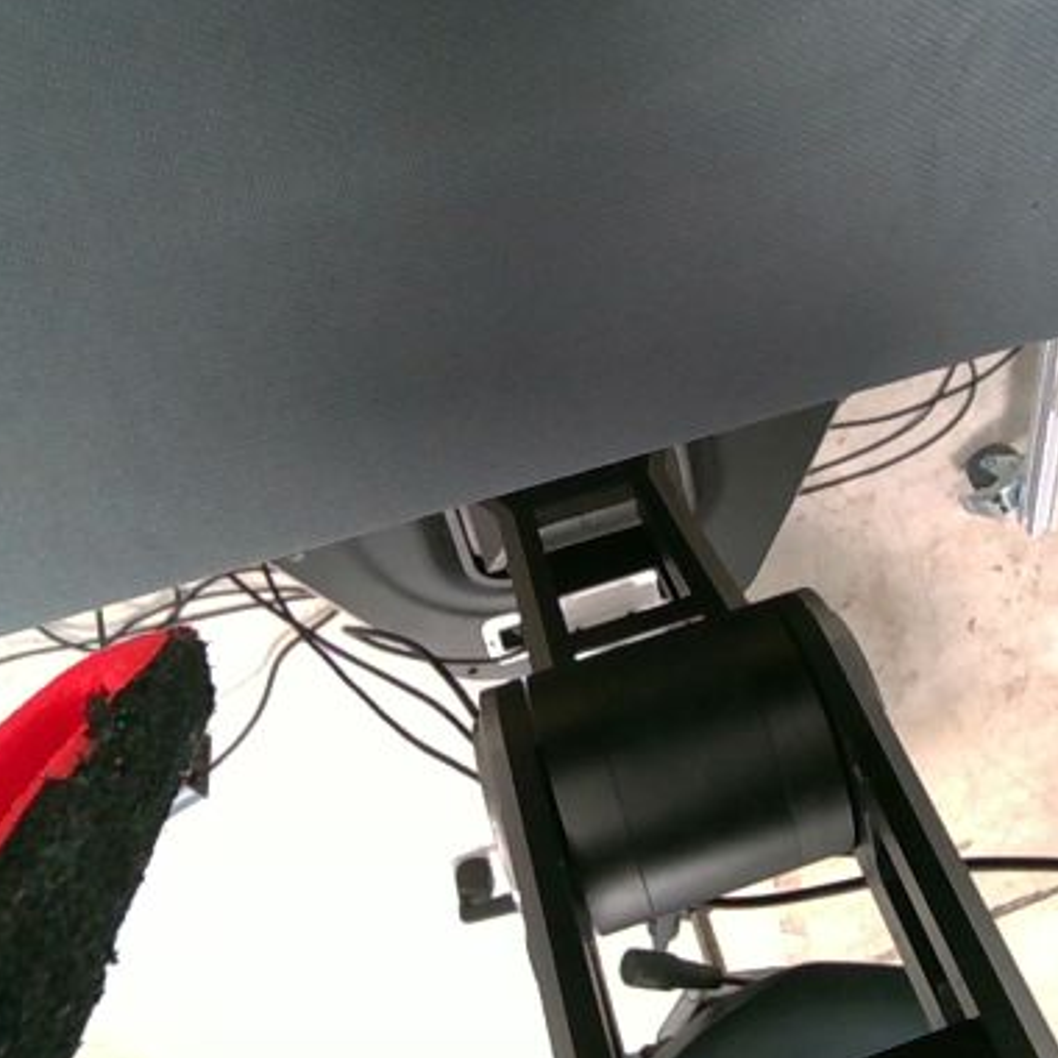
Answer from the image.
the black cylinder_width (millimetres) = 117
camera depth of the black cylinder (millimetres) = 451
